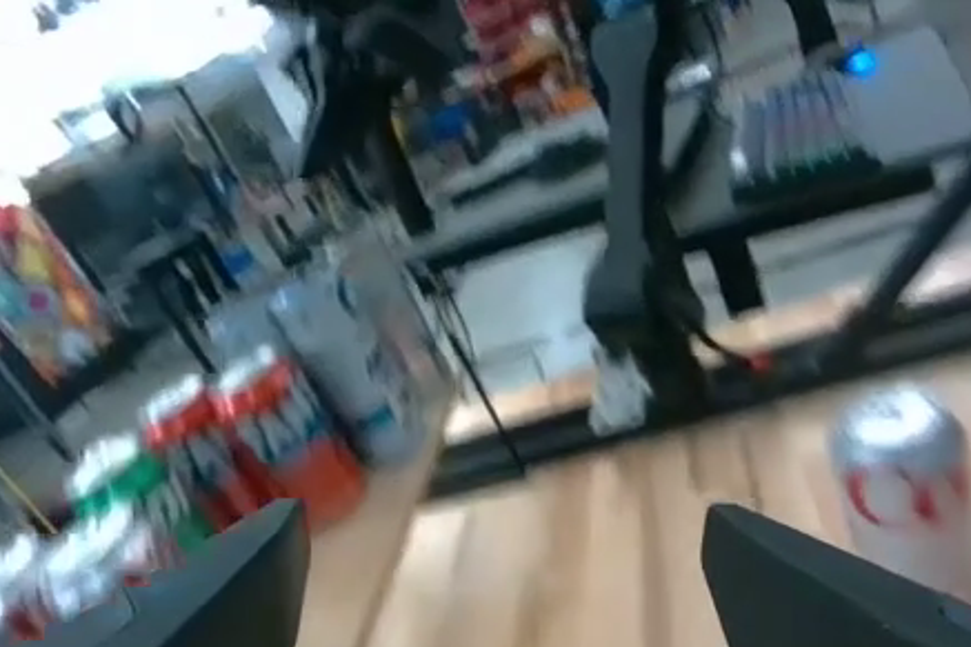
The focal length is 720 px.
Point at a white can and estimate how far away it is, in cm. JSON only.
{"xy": [358, 376], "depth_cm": 52.2}
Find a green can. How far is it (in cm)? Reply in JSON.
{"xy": [121, 476], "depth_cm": 43.9}
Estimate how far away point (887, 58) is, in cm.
109.8
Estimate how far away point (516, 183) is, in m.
1.181
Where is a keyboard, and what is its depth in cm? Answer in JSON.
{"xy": [798, 145], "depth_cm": 89.2}
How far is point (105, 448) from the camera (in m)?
0.470
